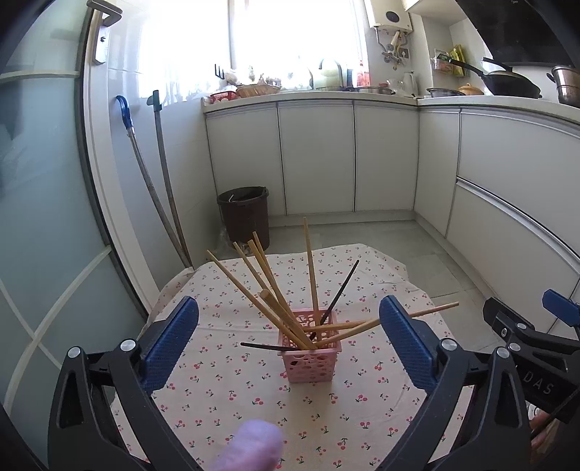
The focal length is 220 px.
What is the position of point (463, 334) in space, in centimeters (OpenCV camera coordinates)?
(59.2, 33.4, 53.6)

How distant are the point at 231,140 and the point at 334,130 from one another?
1.820 feet

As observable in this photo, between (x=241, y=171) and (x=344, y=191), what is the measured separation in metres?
0.58

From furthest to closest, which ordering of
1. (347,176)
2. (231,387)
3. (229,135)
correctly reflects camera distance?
1. (347,176)
2. (229,135)
3. (231,387)

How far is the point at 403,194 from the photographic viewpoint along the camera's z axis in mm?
1218

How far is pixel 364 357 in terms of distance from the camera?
1.031 feet

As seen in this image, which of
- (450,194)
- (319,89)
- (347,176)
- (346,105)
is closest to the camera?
(450,194)

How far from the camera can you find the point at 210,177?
1.15 meters

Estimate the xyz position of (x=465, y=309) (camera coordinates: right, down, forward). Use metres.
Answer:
(0.669, 0.281, 0.624)

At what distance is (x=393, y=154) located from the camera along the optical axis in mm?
1104

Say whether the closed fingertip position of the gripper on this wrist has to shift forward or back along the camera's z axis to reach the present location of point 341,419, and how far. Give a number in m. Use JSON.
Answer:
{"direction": "forward", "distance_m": 0.094}

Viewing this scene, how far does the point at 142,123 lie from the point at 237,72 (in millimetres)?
1269

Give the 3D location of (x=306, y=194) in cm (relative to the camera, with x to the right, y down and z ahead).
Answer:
(9.2, -23.9, 124.0)

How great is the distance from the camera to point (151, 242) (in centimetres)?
62.3

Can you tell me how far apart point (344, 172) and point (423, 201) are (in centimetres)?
49.6

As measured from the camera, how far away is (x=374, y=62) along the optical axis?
49.19 inches

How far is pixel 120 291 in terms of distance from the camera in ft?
1.20

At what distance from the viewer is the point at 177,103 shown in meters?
0.74

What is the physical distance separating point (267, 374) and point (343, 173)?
3.580ft

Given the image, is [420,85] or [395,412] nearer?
[395,412]

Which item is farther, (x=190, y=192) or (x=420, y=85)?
(x=420, y=85)

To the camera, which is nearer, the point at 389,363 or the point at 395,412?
the point at 395,412

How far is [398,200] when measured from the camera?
1238mm

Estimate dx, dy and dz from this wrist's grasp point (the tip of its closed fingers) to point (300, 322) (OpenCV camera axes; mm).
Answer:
(16, 89, 176)

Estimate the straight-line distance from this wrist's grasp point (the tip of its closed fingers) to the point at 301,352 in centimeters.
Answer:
15.1

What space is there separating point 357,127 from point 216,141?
0.77 meters

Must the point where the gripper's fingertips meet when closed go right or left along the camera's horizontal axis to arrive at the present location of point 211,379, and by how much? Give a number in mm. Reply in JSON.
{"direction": "left", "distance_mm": 127}
